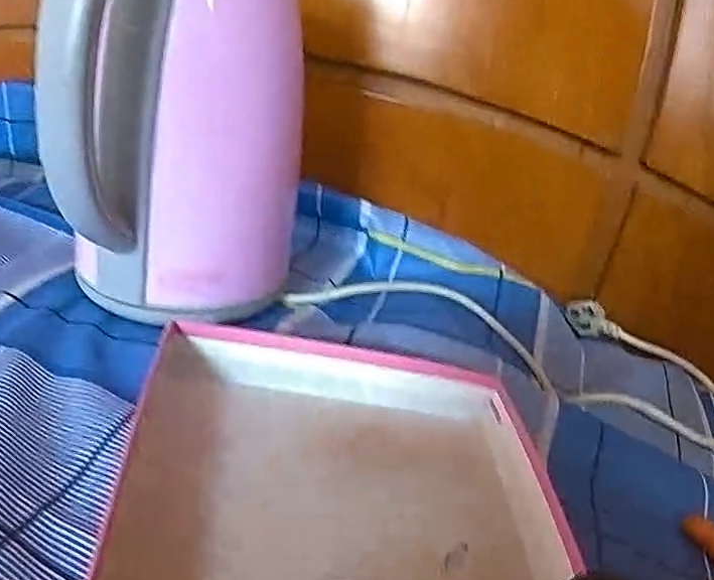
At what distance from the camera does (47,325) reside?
1.096ft

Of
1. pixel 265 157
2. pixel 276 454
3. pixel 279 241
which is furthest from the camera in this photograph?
pixel 279 241

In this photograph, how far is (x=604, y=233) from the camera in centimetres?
53.1

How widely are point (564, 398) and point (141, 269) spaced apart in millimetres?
283

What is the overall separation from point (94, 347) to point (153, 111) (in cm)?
13.7

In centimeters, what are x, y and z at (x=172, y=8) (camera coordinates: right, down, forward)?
(-8.2, -14.9, 28.9)

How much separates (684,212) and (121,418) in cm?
49.6

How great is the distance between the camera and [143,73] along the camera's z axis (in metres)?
0.296

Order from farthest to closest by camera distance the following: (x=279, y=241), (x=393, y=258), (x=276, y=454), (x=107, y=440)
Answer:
(x=393, y=258) → (x=279, y=241) → (x=276, y=454) → (x=107, y=440)

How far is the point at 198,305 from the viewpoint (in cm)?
35.9

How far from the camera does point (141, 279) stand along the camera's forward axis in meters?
0.345

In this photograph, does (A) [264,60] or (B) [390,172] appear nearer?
(A) [264,60]

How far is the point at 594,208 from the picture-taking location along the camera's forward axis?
1.725ft

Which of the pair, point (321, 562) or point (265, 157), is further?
point (265, 157)

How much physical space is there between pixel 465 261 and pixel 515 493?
0.282m

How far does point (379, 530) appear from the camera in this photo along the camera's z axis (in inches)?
10.09

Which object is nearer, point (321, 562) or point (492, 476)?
point (321, 562)

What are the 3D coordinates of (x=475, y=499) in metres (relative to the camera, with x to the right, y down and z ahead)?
(0.062, 0.099, 0.291)

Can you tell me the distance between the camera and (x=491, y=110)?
0.513 meters

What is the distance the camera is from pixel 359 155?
0.545 meters

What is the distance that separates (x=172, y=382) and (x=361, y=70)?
33.9cm

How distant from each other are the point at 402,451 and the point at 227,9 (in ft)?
0.807

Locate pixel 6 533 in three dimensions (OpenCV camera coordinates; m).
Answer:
(-0.129, 0.089, 0.190)
